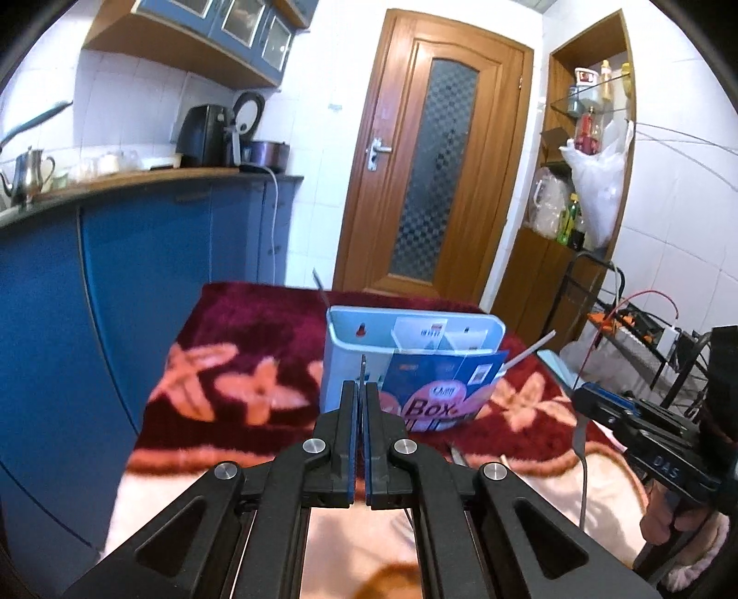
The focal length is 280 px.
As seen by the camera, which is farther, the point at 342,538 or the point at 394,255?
the point at 394,255

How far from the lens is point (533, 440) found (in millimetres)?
275

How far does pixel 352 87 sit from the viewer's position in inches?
44.95

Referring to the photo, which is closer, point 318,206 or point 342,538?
point 342,538

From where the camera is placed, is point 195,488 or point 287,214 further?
point 287,214

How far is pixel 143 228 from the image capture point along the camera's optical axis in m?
0.482

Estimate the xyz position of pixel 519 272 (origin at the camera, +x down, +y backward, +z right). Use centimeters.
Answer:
(-20.3, -119.4, 74.1)

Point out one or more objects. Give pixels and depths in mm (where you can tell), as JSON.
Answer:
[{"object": "fork", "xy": [363, 367]}, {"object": "holder box", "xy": [410, 364], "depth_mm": 223}, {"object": "blanket-covered table", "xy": [258, 341], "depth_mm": 359}]

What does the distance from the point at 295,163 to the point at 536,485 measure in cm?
161.6

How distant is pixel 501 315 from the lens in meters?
1.318

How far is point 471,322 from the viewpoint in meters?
0.300

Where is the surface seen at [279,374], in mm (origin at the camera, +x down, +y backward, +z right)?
(68, -312, -95)

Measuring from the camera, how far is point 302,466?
68mm

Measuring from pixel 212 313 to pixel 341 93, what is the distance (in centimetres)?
140.1

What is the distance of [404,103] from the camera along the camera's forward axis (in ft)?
3.760

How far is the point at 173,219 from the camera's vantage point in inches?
22.80

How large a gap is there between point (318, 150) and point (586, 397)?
155.2 cm

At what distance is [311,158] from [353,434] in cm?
155.7
